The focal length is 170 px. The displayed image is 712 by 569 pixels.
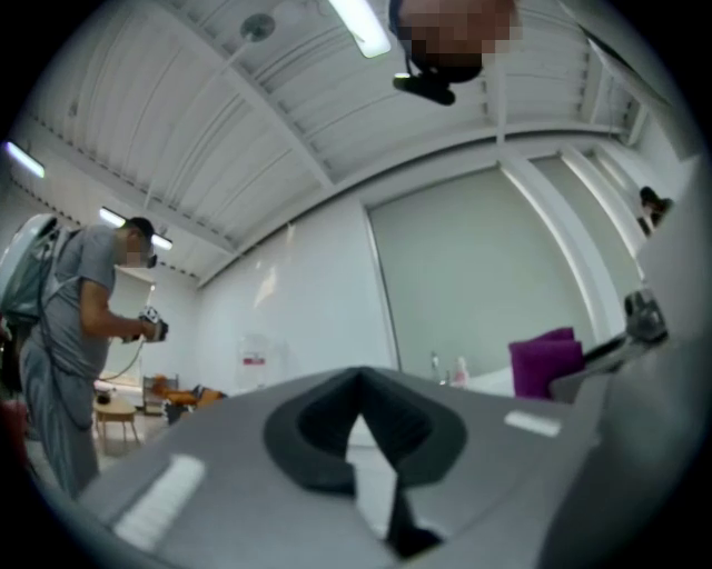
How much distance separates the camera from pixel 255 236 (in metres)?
2.102

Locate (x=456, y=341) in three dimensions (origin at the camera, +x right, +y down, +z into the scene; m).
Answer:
(0.678, 0.393, 1.036)

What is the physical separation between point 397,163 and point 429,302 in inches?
55.12

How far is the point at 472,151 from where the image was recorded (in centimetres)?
124.6

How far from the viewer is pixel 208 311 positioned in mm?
2522

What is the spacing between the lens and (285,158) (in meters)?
1.399

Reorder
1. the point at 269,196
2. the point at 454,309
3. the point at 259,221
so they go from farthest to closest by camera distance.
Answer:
the point at 259,221
the point at 269,196
the point at 454,309

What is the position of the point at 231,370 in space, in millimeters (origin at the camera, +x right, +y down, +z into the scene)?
(-1625, 1093, 1699)

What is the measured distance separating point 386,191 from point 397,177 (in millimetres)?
193

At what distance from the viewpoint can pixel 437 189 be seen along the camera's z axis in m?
1.507

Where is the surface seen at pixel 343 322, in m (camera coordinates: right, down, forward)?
(-0.122, 0.288, 1.260)

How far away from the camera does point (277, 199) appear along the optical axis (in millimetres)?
1846

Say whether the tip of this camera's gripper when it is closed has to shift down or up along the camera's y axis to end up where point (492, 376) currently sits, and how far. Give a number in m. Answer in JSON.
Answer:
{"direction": "down", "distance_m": 0.475}

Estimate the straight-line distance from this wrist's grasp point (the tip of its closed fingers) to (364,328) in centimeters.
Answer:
109.4

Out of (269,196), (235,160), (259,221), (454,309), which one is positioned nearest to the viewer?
(454,309)

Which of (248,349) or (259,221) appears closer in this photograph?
(248,349)

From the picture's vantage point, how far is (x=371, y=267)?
4.368 feet

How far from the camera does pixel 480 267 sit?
1.123 m

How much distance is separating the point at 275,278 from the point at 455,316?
1.850m

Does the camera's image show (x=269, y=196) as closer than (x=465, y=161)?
No

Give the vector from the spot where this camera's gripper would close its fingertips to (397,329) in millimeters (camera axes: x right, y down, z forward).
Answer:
(288, 286, 1132)

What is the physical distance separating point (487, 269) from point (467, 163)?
1.203 m

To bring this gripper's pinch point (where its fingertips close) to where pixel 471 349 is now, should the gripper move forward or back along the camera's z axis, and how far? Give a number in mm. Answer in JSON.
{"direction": "forward", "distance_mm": 867}

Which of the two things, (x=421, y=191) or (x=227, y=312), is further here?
(x=227, y=312)

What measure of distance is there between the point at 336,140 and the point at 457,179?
130.5 cm

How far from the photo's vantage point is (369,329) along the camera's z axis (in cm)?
115.3

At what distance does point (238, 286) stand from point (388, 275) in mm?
2216
